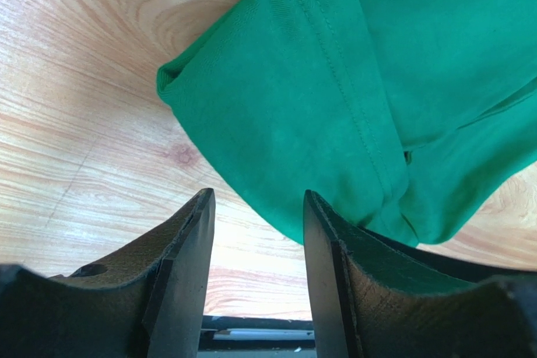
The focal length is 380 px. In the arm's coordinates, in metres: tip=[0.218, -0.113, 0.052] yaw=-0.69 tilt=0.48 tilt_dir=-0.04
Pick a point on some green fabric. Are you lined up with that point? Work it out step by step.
Green fabric: pixel (432, 49)
Going straight down, the gripper lands at: (231, 154)
Gap right in the picture ≈ 0.117 m
Gap up in the picture ≈ 0.033 m
Picture right, in the arm's axes = (cos(yaw), sin(yaw)) = (cos(-0.69), sin(-0.69)) = (0.771, -0.637)
Picture up, in the arm's axes = (-sin(yaw), cos(yaw)) = (0.637, 0.771)
Move = gap right · picture right + gap up · picture up = 0.117 · (0.771, -0.637) + 0.033 · (0.637, 0.771) = (0.111, -0.049) m
Goal = tip + move = (0.218, -0.113) + (0.111, -0.049) = (0.329, -0.162) m
Distance to move = √(0.111² + (-0.049)²) = 0.121 m
Lined up (within 0.02 m)? 0.121 ≥ 0.02, so no
